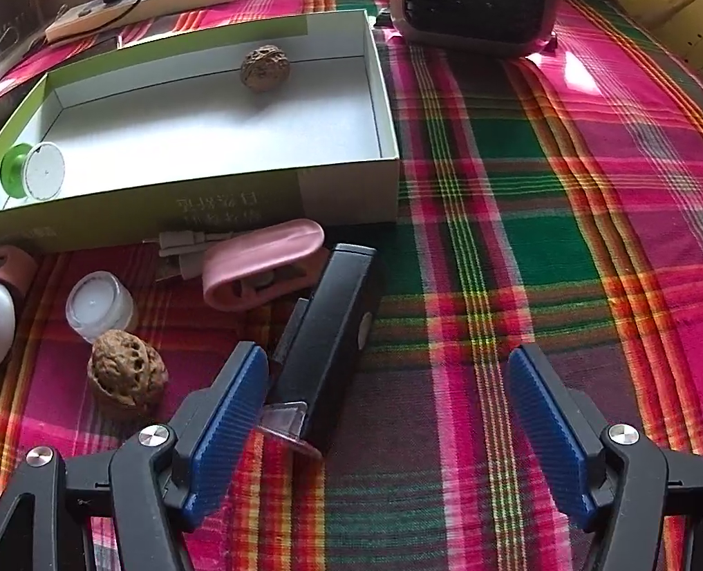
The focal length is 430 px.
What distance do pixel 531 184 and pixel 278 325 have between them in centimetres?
13.1

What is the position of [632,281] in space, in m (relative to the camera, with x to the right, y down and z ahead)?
(0.118, 0.001, 0.152)

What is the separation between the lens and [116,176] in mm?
203

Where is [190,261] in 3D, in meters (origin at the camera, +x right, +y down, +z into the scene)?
(-0.065, -0.008, 0.162)

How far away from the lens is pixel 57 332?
154 mm

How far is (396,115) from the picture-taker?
0.216 metres

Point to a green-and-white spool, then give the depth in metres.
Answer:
[35,171], 0.178 metres

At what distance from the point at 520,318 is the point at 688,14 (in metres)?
0.636

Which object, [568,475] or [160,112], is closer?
[568,475]

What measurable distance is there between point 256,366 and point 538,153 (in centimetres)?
17.5

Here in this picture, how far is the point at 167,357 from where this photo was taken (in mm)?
148

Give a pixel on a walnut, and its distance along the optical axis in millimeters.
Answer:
(128,375), 119 millimeters

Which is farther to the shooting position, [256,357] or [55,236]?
[55,236]

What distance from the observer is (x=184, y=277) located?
161mm

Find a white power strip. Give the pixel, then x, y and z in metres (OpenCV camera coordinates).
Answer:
[146, 2], at (-0.224, -0.286, 0.335)

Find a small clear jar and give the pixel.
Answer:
(101, 306)

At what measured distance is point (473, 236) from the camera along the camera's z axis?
6.67 inches

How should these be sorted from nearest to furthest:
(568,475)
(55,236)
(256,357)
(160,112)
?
(568,475), (256,357), (55,236), (160,112)

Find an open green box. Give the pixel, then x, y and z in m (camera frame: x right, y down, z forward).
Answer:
(346,185), at (-0.002, -0.037, 0.154)

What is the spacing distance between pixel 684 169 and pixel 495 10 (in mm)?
155

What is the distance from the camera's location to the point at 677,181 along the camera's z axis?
0.596 feet

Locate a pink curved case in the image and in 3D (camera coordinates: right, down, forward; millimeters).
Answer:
[263,261], at (-29, -8, 140)

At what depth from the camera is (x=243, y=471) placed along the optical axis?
12.5 centimetres
